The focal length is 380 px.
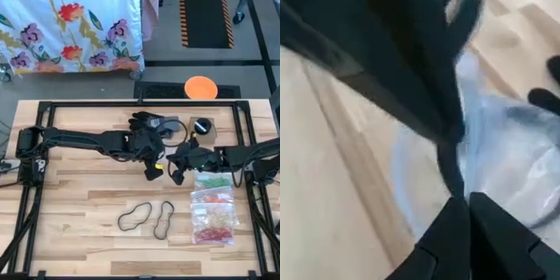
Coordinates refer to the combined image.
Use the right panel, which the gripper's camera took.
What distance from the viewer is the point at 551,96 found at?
11.80 inches

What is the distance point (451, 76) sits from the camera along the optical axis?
122 millimetres

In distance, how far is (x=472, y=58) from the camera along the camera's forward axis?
0.349 metres

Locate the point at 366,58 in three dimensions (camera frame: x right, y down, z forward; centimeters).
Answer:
(-1.5, -2.2, 10.6)

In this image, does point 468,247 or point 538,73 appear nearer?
point 468,247

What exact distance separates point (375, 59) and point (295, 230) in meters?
0.188

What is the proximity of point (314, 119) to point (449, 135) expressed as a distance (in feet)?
0.702

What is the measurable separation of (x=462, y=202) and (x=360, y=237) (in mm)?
171

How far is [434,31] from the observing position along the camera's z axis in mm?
113

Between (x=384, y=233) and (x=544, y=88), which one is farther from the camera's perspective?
(x=544, y=88)

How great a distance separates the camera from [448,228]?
3.13 inches

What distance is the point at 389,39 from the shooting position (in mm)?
108

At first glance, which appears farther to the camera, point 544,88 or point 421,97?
point 544,88

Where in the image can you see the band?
[527,161]

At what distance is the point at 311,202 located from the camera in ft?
0.894

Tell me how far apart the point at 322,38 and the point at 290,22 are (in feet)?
0.069

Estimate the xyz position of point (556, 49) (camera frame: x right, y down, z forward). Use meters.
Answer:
(0.125, -0.082, 0.345)

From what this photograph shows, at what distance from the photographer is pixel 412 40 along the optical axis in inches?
4.40
